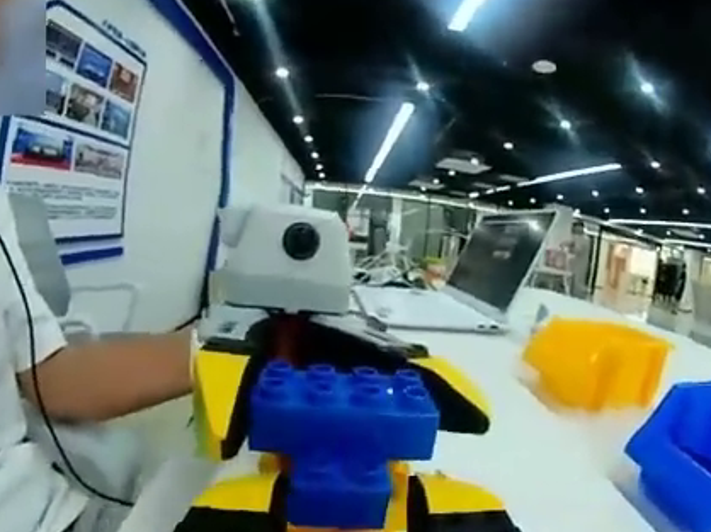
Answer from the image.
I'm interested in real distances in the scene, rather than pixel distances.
pixel (x=381, y=299) to pixel (x=492, y=130) dist	4.38 meters
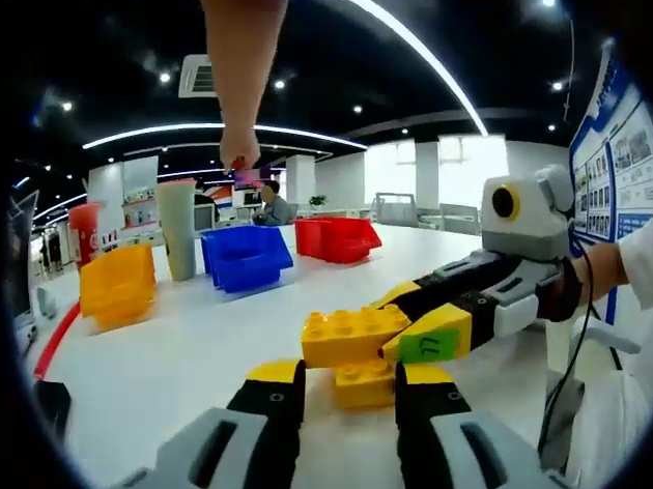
pixel (x=211, y=201) to pixel (x=356, y=212) dist	2.85 meters
